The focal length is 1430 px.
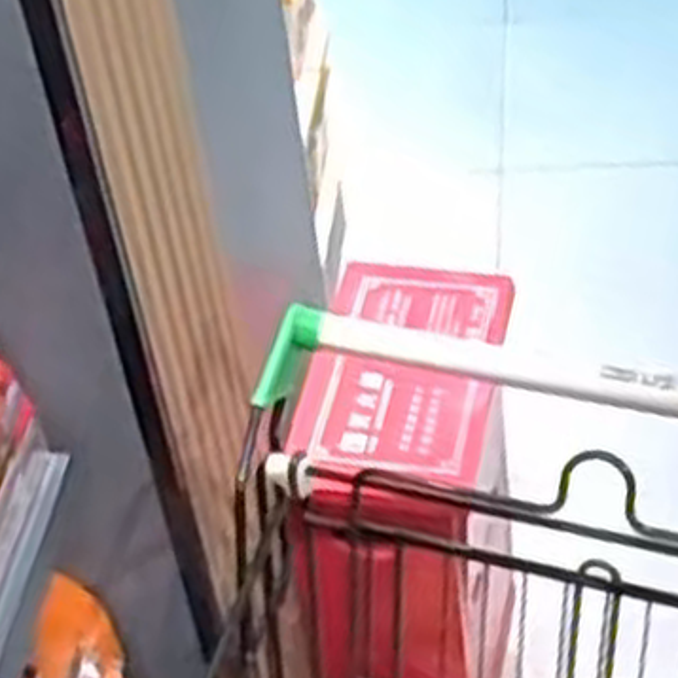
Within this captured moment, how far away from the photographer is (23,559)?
0.979 metres

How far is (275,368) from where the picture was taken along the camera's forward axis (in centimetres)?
104.8

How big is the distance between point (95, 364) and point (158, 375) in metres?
0.058

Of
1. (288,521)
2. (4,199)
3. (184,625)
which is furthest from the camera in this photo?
(184,625)

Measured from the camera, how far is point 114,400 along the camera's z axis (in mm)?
1064

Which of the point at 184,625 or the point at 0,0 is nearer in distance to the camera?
the point at 0,0

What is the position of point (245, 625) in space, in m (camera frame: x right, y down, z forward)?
(-0.068, 0.209, 1.037)

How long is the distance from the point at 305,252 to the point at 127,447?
25.20 inches

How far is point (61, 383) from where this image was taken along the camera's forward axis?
1.055 m

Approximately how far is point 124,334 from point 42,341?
0.201 feet

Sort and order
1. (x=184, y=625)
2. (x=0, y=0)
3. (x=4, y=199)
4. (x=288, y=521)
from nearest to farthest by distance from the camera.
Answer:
(x=0, y=0) < (x=4, y=199) < (x=288, y=521) < (x=184, y=625)

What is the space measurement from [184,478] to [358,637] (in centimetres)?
19.1

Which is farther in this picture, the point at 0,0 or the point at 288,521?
the point at 288,521

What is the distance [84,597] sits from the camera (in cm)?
117.8

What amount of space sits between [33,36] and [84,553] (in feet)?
1.646

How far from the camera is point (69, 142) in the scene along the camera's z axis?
0.923 metres

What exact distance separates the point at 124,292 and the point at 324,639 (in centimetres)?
31.2

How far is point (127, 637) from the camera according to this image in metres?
1.251

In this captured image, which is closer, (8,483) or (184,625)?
(8,483)

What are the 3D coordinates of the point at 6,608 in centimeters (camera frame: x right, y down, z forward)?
(-21.7, 17.7, 94.0)

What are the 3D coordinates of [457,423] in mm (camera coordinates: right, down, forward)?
(130, 93, 1558)

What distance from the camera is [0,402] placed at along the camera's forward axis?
3.207 ft

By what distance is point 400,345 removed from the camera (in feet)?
3.463
